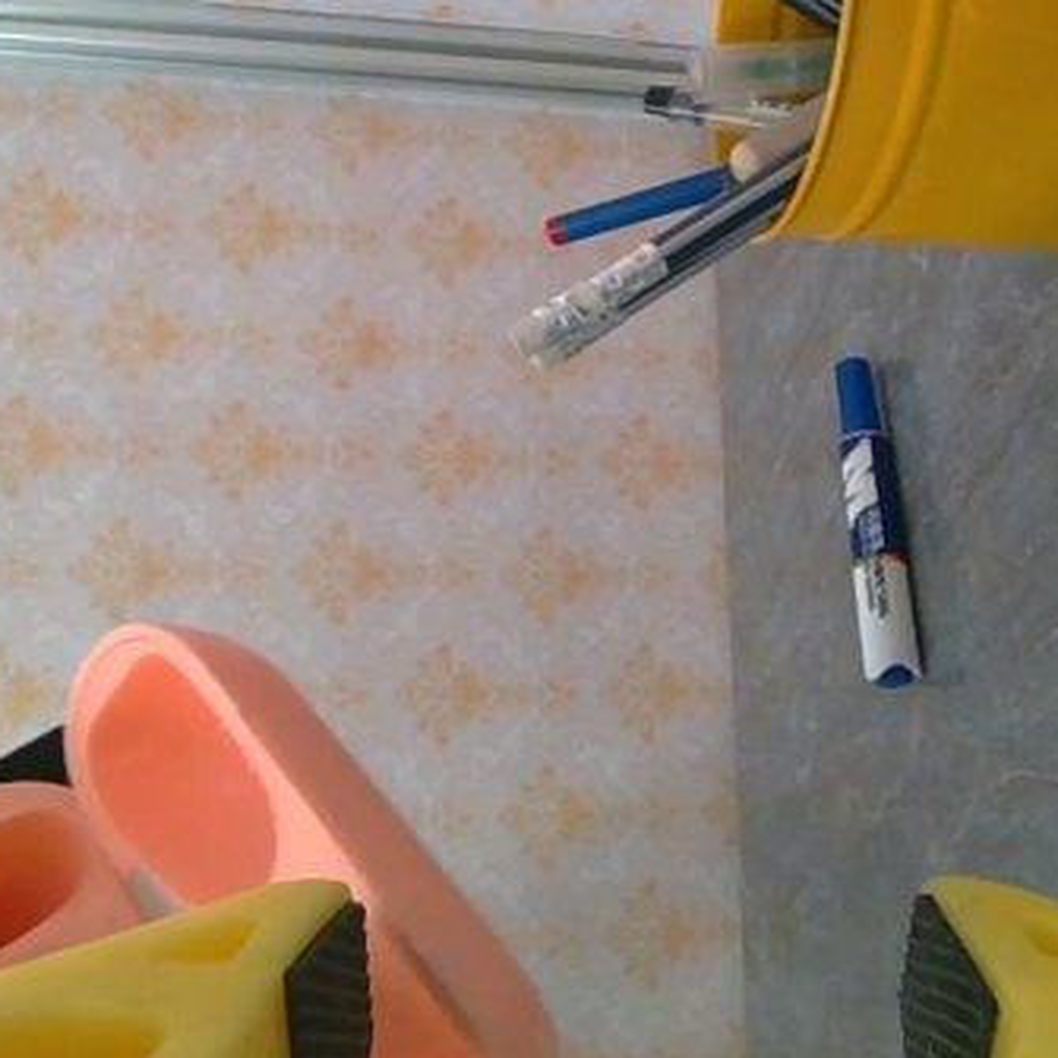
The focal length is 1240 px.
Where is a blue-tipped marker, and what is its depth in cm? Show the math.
Location: (889, 636)
Endpoints: (854, 357), (895, 686)
Span in pixels = sqrt((895 - 854)**2 + (686 - 357)**2) = 332 px
Real span ~ 12.9 cm
Distance = focal length * real span / span in pixels = 1240 * 12.9 / 332 = 48.2 cm
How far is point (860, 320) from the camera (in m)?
0.508
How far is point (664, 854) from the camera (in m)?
0.736
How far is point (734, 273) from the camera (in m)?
0.698
